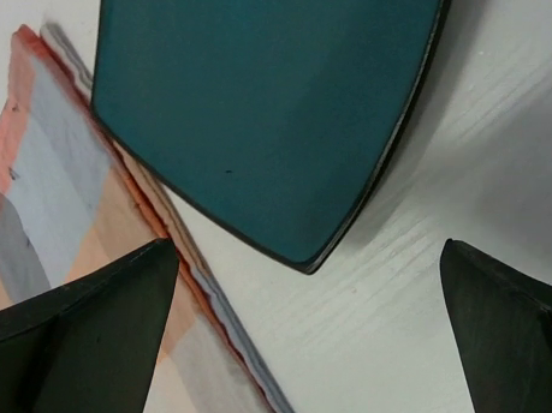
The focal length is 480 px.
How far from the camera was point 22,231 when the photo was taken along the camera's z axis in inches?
16.54

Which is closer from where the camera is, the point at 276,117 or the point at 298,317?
the point at 276,117

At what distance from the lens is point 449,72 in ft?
0.497

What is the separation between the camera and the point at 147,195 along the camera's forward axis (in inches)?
11.05

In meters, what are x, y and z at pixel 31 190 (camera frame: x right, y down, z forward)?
(-0.196, -0.013, 0.392)

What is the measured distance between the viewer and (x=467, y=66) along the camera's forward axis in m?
0.147

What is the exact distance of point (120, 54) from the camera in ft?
0.800

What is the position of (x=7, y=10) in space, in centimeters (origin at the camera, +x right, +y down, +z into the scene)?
(-20.7, -15.2, 37.0)

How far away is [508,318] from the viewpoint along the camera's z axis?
0.095 m

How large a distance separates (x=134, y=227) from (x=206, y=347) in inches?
3.32

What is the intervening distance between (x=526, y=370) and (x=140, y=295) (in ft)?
0.291

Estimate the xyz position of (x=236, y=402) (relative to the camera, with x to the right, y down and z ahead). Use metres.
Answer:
(-0.021, 0.106, 0.263)

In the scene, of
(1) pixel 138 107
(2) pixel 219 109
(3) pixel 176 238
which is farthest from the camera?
(3) pixel 176 238

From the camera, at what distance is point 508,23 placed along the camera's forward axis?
13.7 centimetres

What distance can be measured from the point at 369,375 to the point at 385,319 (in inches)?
1.10

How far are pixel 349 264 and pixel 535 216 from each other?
0.076 m

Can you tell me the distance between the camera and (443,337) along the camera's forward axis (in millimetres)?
172

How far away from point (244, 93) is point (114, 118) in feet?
0.309

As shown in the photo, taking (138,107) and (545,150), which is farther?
(138,107)

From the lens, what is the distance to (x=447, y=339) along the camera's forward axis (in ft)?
0.562

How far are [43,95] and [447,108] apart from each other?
0.292m

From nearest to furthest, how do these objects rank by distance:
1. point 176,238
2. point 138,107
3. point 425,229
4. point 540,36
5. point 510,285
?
1. point 510,285
2. point 540,36
3. point 425,229
4. point 138,107
5. point 176,238

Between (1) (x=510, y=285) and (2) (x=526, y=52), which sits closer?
(1) (x=510, y=285)
